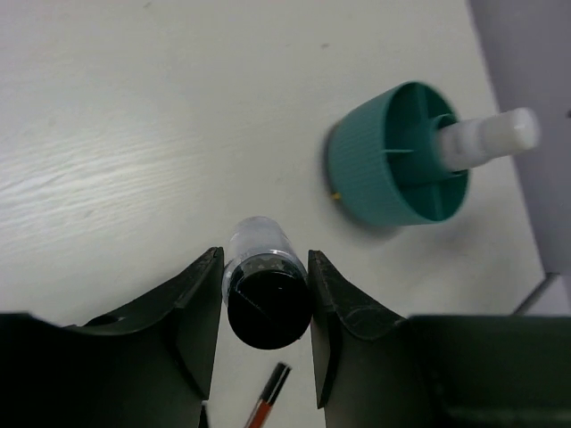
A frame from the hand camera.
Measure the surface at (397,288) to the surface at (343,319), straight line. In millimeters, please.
The estimated distance from the surface at (343,319) to the surface at (397,288) is 417 millimeters.
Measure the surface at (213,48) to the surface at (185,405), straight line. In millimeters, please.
The estimated distance from the surface at (185,405) to the surface at (213,48) is 349 millimeters.
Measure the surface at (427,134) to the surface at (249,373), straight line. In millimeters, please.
The estimated distance from the surface at (249,373) to the surface at (427,134) is 286 millimeters.
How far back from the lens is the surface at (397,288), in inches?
The distance from the camera to the surface at (397,288) is 18.1 inches.
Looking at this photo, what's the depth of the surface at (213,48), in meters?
The camera sees the surface at (213,48) at a depth of 0.356 meters.
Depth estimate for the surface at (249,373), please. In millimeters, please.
Seen from the camera, the surface at (249,373) lies at a depth of 336 millimeters.
